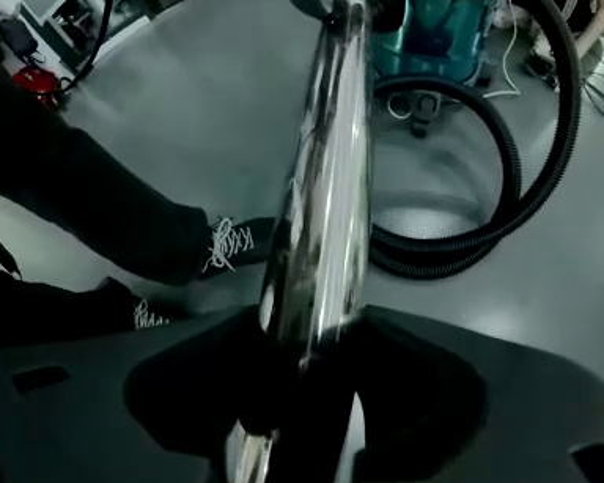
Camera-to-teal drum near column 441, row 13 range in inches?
Approx. 11.0 in

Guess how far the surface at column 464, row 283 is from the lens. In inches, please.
Approx. 16.9 in

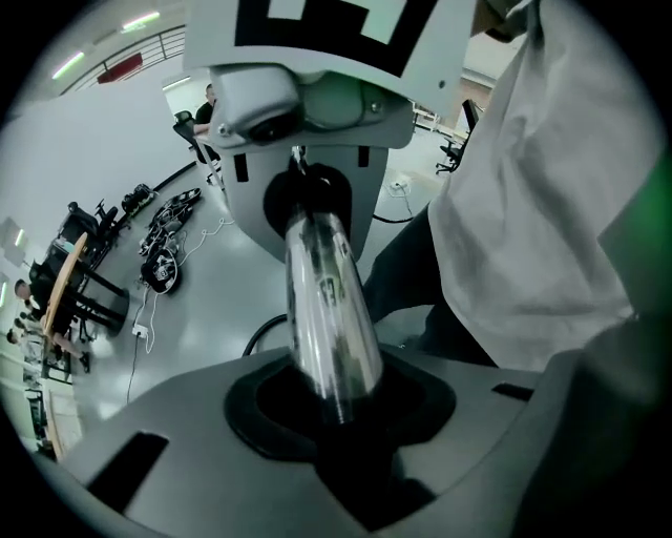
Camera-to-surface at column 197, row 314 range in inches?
Approx. 35.2 in

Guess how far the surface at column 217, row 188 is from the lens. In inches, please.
Approx. 68.8 in

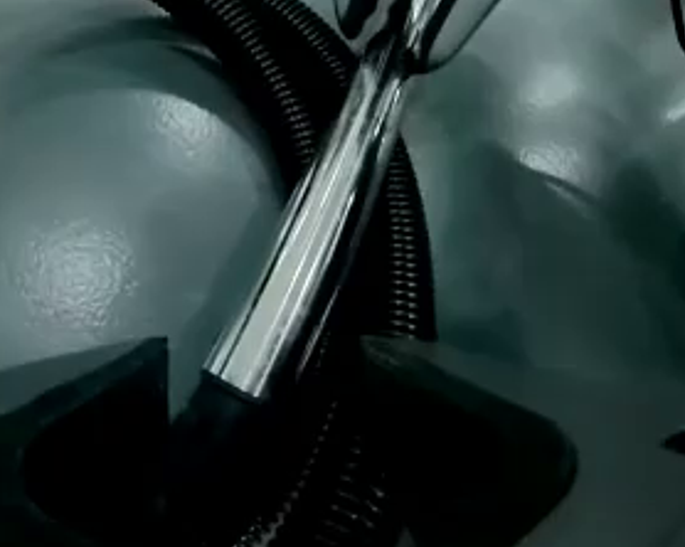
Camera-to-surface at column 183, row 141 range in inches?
Approx. 8.3 in

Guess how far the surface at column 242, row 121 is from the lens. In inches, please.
Approx. 8.9 in

